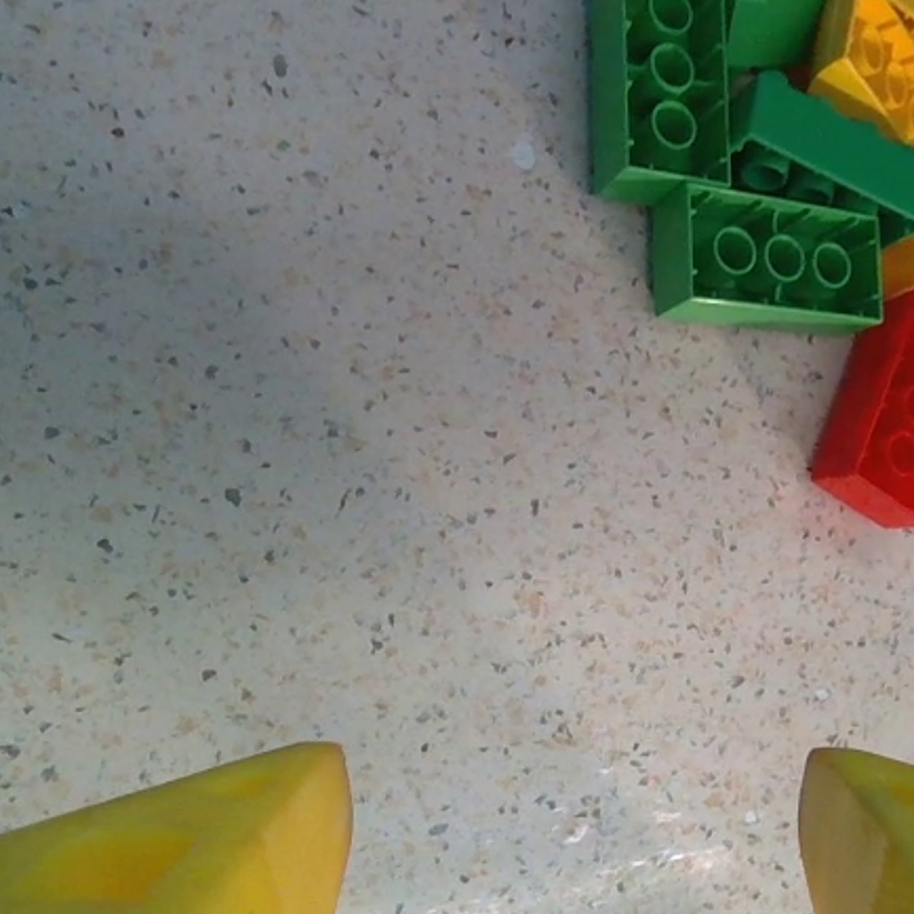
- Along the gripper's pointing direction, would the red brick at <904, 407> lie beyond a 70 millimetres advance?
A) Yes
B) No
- A
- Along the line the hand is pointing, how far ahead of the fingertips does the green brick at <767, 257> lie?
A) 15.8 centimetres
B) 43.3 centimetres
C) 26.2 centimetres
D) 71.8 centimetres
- A
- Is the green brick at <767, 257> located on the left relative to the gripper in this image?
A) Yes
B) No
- B
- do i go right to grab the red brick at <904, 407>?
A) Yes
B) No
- A
